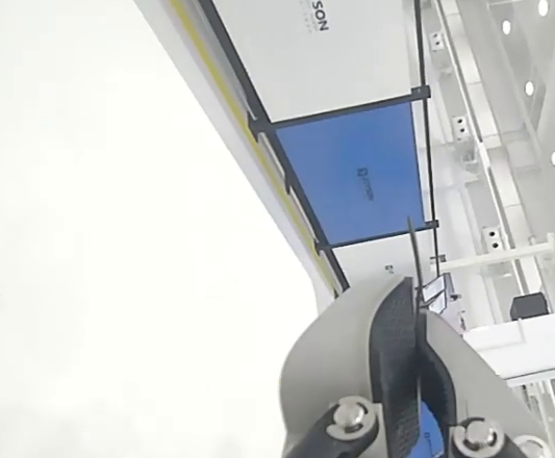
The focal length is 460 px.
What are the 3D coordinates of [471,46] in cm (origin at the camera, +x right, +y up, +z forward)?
(239.5, 221.4, 553.9)

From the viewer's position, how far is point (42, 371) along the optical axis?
0.25 m

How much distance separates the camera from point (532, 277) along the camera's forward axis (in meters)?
4.50

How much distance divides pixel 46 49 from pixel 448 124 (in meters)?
5.39

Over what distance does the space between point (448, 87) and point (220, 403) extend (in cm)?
566.3

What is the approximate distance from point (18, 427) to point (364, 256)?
9.267ft

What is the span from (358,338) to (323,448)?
0.088 ft

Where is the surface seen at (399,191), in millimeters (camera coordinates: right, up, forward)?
(693, 204, 2524)

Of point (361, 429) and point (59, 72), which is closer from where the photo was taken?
point (361, 429)

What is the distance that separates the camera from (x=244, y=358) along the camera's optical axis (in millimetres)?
481

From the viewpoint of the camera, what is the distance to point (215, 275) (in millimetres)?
462

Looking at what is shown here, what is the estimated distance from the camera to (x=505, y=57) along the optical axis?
538.7 centimetres

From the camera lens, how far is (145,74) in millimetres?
428

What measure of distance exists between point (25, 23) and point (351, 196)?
7.756ft

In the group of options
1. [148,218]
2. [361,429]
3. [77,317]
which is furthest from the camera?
[148,218]

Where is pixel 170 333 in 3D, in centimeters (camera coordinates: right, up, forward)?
(-7.2, -8.0, 36.9)

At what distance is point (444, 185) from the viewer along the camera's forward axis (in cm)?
483.1

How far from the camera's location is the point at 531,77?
16.640 feet

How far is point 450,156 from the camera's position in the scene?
497.5 centimetres

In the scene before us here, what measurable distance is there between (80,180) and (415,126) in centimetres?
213.8

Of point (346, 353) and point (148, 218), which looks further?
point (148, 218)

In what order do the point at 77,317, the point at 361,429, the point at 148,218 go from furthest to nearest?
the point at 148,218 → the point at 77,317 → the point at 361,429
